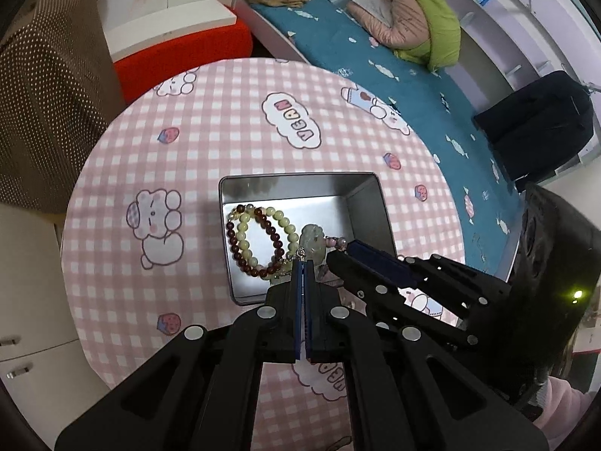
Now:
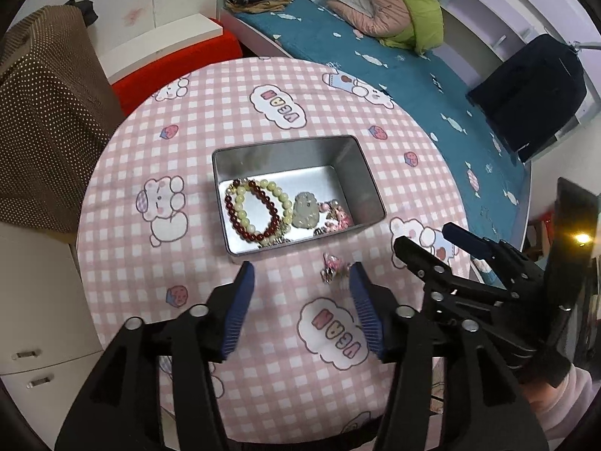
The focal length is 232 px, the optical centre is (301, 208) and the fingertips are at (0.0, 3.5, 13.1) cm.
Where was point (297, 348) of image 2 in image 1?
[289, 381]
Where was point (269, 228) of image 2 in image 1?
[272, 263]
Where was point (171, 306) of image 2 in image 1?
[162, 333]
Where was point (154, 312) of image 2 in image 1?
[144, 337]
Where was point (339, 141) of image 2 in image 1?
[358, 177]
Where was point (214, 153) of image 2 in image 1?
[222, 178]
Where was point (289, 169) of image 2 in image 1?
[299, 196]
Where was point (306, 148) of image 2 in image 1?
[321, 178]
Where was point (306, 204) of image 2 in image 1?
[313, 238]
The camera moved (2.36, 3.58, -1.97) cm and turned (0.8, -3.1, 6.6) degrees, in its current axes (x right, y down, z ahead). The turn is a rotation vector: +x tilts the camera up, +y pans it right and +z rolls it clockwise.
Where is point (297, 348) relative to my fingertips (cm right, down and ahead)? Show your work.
Match in image 1: (289, 381)
Lens distortion: too large to triangulate
Depth by eye ≈ 20.6 cm
Right of the camera ≈ -0.5 cm
Down from the camera ≈ 14.3 cm
Offset = (right, down, depth) − fingertips = (-0.5, 14.3, 20.6) − (0.0, 3.5, 13.1) = (-0.5, 10.8, 7.5) cm
If I closed now, would that point be between the fingertips? no
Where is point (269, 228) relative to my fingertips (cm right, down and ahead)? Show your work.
Match in image 1: (272, 263)
Lens distortion: small
With the camera's turn undone = (272, 263) rotated by (-0.8, 3.1, -6.6) degrees = (291, 268)
Parallax in y = 268 − 228 = 40 px
Pixels from centre = 268 − 208 = 60 px
Depth = (focal length × move down − pixels from centre × move ahead) / parallax = (232 × 3.58 − 60 × (-1.97)) / 40 = (830.56 − (-118.2)) / 40 = 948.76 / 40 = 23.7 cm
Right of the camera = (x − centre x) × depth / focal length = (269 − 301) × 23.7 / 232 = -3.3 cm
Down from the camera = (y − centre y) × depth / focal length = (228 − 208) × 23.7 / 232 = 2.0 cm
Offset = (right, down, depth) − fingertips = (-3.3, 2.0, 23.7) − (0.0, 3.5, 13.1) = (-3.3, -1.5, 10.6) cm
If I closed now, would that point be between the fingertips? no
